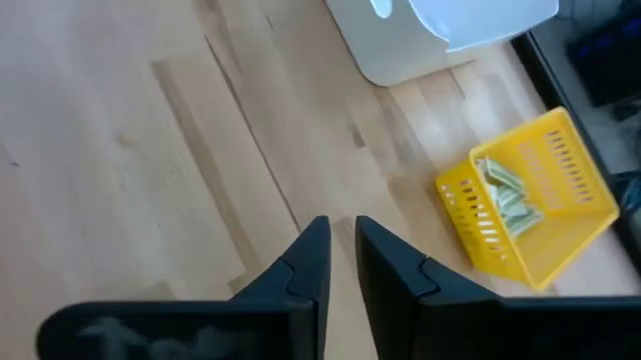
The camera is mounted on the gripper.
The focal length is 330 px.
Input: Okay, the surface at (37, 161) versus the yellow bin seen at (591, 214): which one's closer to the camera?
Output: The surface at (37, 161).
Input: Okay, the surface at (43, 138) versus the surface at (392, 95): which one's closer to the camera?
Output: The surface at (43, 138).
Input: Okay, the surface at (244, 151) versus the surface at (49, 298): which one's closer to the camera?
Output: The surface at (49, 298).
Input: Any idea how far the surface at (31, 320) is from the yellow bin seen at (591, 214)?
Output: 0.430m.
